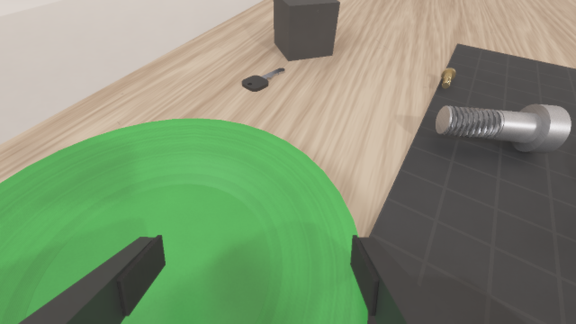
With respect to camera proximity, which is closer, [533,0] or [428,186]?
[428,186]

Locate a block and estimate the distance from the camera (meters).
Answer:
(305, 28), 0.251 meters

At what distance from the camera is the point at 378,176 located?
0.524 ft

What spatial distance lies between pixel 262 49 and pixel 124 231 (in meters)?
0.234

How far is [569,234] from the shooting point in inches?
5.22

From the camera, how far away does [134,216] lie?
0.130 meters

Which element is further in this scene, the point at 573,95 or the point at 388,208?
the point at 573,95

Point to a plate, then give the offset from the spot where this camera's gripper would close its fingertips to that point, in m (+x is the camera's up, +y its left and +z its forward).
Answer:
(211, 218), offset (0.003, 0.028, 0.037)

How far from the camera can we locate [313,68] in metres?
0.259

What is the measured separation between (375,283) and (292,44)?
0.242 metres

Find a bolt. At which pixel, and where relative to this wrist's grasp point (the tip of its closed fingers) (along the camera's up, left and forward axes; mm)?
(508, 126), offset (54, -149, 68)

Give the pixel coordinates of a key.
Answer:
(260, 81)

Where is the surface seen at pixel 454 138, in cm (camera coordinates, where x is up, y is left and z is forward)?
(1.7, -11.9, 18.5)

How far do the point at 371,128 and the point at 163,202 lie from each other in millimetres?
148

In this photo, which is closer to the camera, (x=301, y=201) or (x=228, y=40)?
(x=301, y=201)

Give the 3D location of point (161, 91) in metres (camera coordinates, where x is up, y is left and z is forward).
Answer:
(0.061, 0.109, 0.223)

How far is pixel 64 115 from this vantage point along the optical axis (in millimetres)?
196

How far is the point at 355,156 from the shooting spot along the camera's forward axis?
172 mm

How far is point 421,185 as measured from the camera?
153 millimetres

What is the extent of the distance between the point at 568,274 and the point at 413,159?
3.41 inches

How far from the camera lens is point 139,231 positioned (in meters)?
0.124
